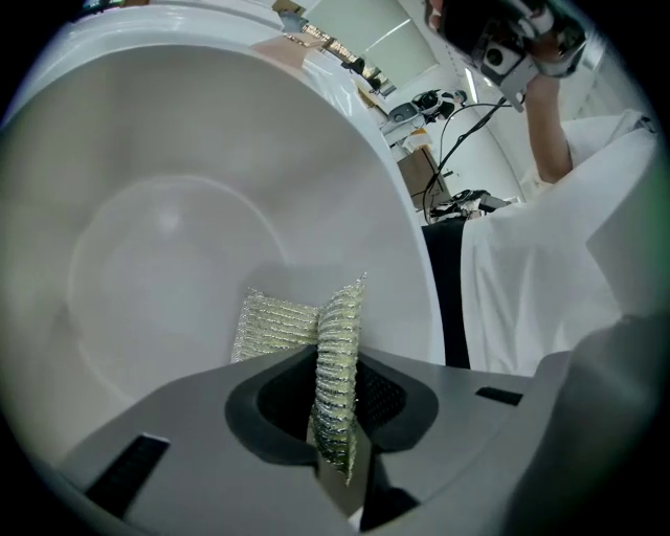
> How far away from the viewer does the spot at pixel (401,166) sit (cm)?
Approx. 219 centimeters
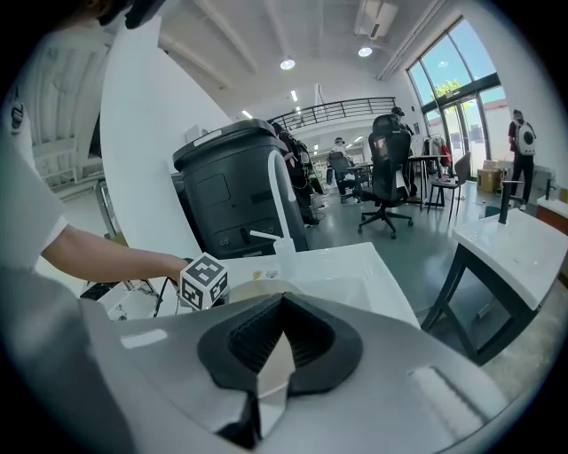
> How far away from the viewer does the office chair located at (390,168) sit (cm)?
Approx. 95 centimeters
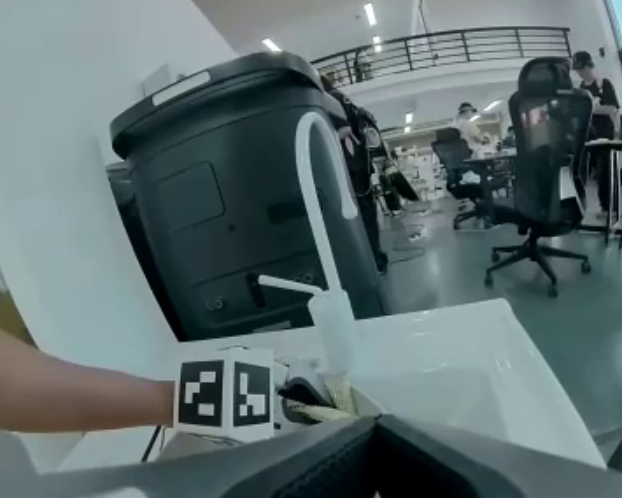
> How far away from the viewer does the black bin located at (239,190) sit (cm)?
Approx. 58 centimeters
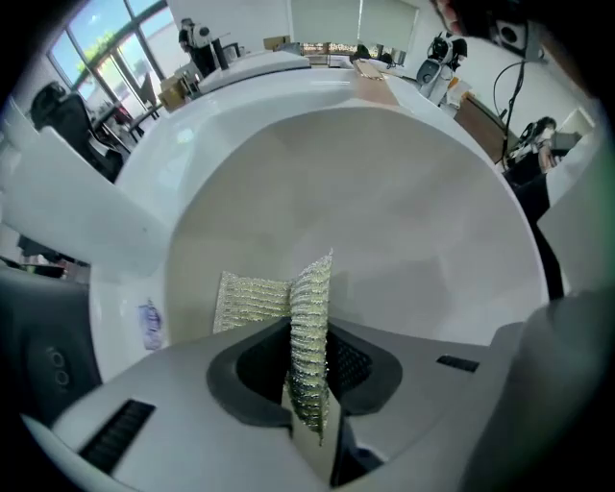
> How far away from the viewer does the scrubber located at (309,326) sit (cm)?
Approx. 8 centimeters
